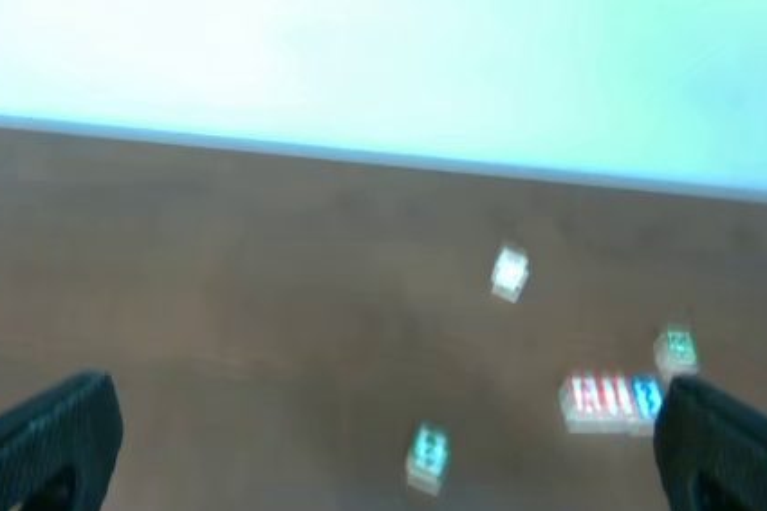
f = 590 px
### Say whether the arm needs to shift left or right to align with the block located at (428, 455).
right

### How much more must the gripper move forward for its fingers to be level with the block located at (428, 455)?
279 millimetres

